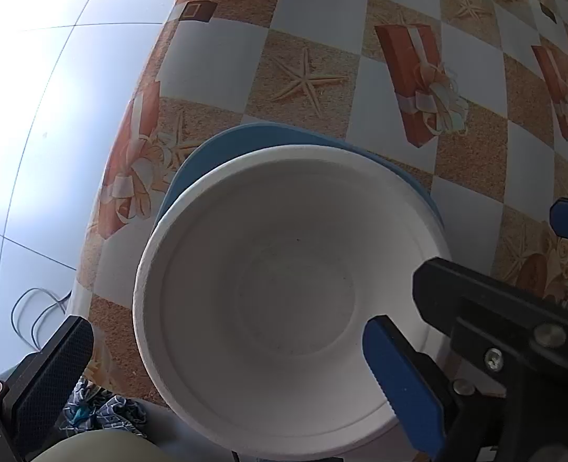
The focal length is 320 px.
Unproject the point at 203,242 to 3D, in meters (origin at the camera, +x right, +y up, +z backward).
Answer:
(-0.034, -0.005, -0.131)

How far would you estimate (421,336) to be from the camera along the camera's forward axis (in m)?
0.125

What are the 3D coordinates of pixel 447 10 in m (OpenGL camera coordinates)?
(0.147, 0.178, -0.198)

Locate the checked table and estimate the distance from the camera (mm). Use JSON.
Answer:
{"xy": [340, 0], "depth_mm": 191}

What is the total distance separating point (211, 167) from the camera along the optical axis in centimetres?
14.4

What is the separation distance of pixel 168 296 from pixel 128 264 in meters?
0.071

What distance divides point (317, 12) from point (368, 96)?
0.237 feet

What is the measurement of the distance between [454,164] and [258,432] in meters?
0.196

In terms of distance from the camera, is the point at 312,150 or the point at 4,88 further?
the point at 4,88

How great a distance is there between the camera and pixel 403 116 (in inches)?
7.58

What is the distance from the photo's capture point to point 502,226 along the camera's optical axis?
0.195m

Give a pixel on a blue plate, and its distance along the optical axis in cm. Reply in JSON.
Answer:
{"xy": [214, 153], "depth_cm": 14.4}

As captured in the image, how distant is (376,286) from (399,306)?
0.016 m

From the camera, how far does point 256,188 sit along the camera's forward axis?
0.125 m

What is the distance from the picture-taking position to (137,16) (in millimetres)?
752

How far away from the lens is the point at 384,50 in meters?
0.193

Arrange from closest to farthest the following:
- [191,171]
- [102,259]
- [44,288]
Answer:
[191,171], [102,259], [44,288]

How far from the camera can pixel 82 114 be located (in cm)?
73.0

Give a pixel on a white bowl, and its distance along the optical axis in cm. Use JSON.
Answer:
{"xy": [288, 284], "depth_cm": 15.8}

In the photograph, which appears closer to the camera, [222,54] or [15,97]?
[222,54]
